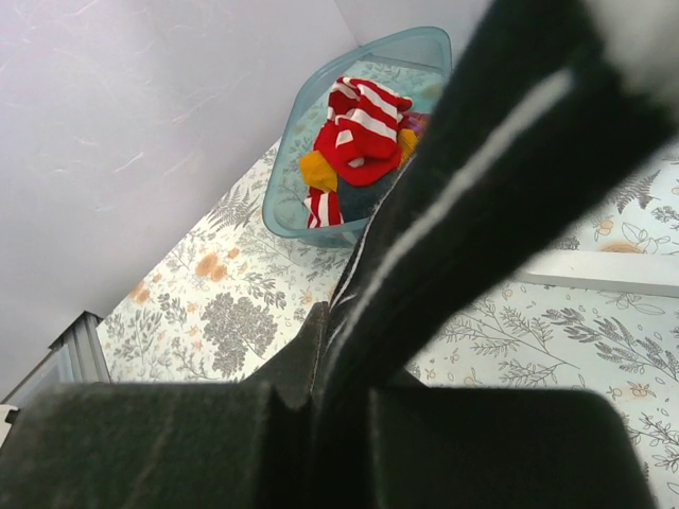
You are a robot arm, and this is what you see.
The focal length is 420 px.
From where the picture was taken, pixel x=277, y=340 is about 520 mm away.
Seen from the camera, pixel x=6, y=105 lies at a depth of 572 mm.
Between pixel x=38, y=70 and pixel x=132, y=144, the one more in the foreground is pixel x=38, y=70.
